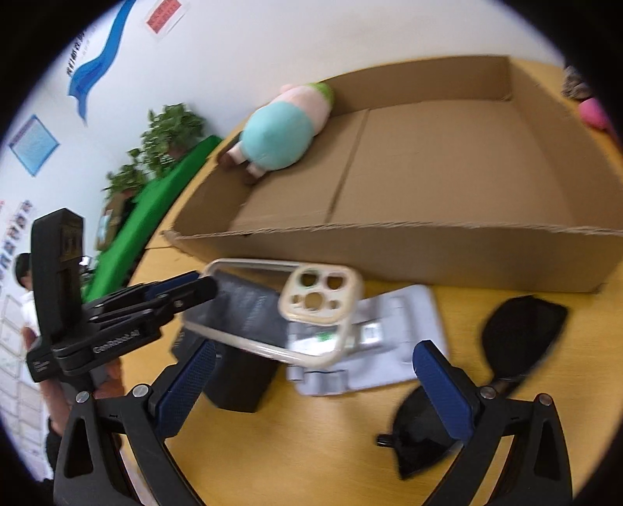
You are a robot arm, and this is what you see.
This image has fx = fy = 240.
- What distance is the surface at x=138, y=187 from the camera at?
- 155.0 cm.
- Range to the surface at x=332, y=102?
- 34.6 cm.
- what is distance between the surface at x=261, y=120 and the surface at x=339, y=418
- 34.0 cm.
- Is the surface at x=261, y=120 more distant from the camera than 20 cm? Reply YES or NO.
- YES.
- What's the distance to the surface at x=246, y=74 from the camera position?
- 72.4 cm.
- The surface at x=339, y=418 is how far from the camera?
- 14.0 cm.
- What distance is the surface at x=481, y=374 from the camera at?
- 11.1 cm.
